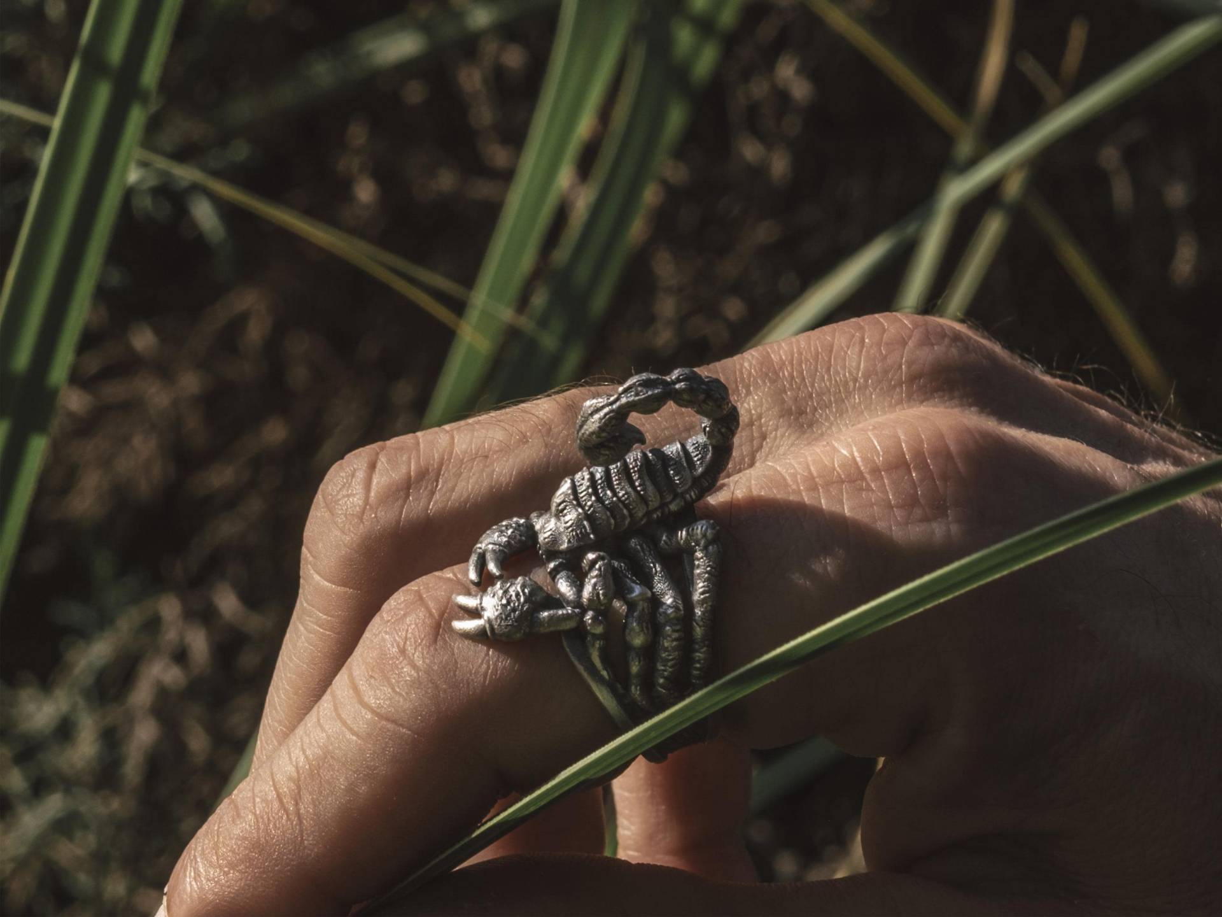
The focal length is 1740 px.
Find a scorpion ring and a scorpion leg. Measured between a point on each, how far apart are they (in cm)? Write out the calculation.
Scorpion ring: pixel (624, 553), depth ≈ 16.4 cm
Scorpion leg: pixel (661, 621), depth ≈ 16.0 cm
Difference across the image ≈ 0.7 cm
Depth difference = 16.4 − 16.0 = 0.4 cm
Total distance = √(difference across the image² + depth difference²) = √(0.7² + 0.4²) = 0.8 cm
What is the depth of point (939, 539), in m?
0.168
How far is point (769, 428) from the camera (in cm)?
18.6
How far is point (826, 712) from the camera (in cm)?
17.1
